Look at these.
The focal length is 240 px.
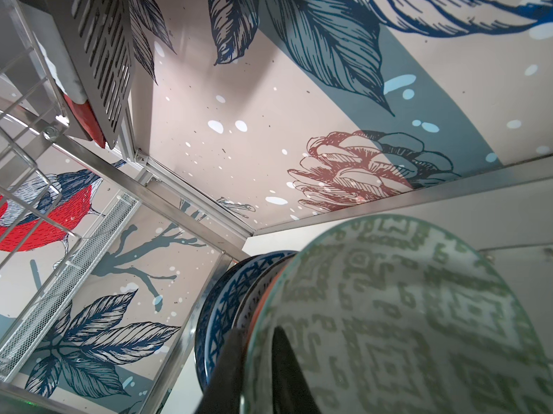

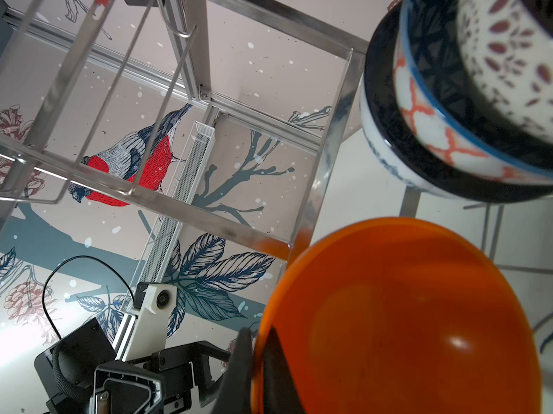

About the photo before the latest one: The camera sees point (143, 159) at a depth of 25.9 in.
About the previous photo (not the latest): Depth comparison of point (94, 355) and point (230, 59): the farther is point (94, 355).
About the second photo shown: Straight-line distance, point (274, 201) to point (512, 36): 24.8 in.
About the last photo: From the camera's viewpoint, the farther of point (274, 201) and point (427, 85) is point (274, 201).
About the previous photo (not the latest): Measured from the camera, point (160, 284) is 26.0 in away.
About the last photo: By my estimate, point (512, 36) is 2.8 in from the camera.
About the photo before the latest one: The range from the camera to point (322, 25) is 8.8 in.
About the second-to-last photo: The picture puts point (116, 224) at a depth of 23.5 in.
